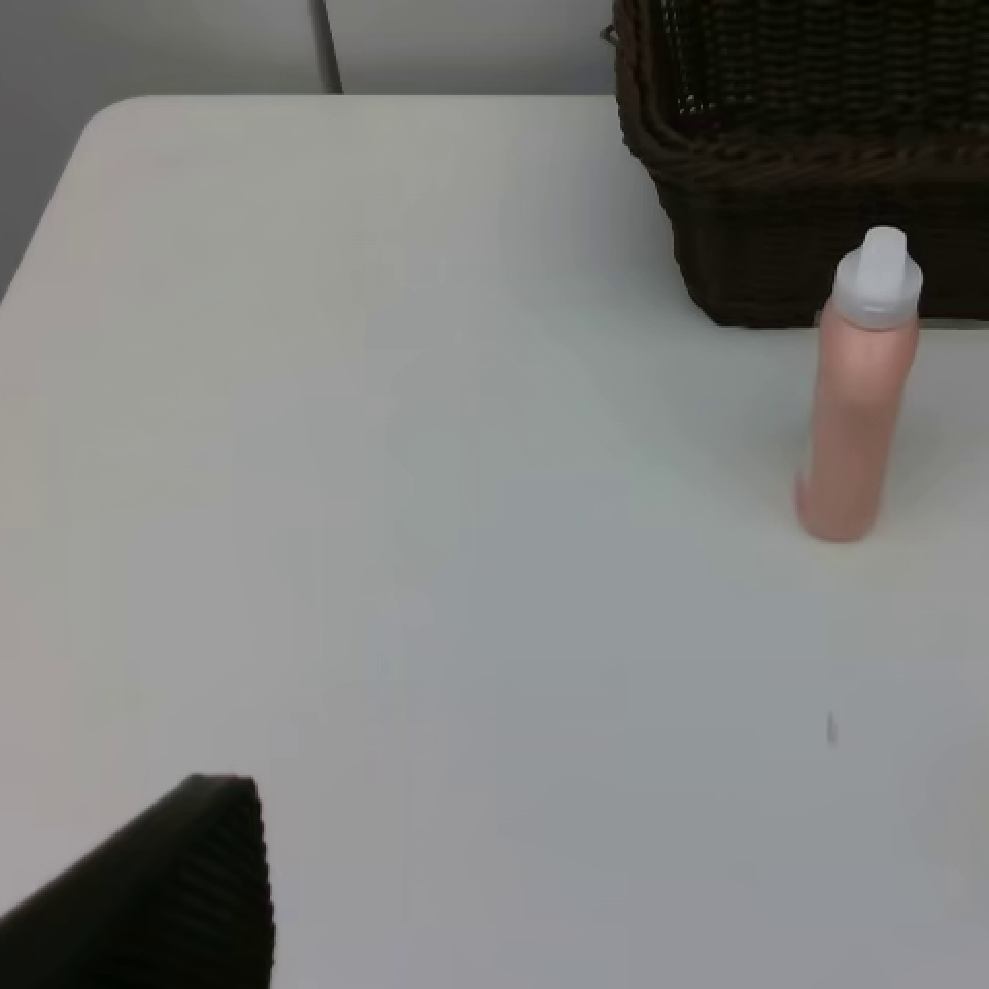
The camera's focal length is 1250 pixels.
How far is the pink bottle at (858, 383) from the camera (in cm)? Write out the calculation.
True size ≈ 2.8 cm
Edge pixels: (817, 378), (902, 390)
Size in pixels = √((902 - 817)² + (390 - 378)²) = 86 px
Depth = focal length × true size / size in pixels = 1250 × 2.8 / 86 = 40.7 cm
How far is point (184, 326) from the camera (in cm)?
54.2
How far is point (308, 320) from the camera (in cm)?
54.6
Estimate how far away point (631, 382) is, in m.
0.523
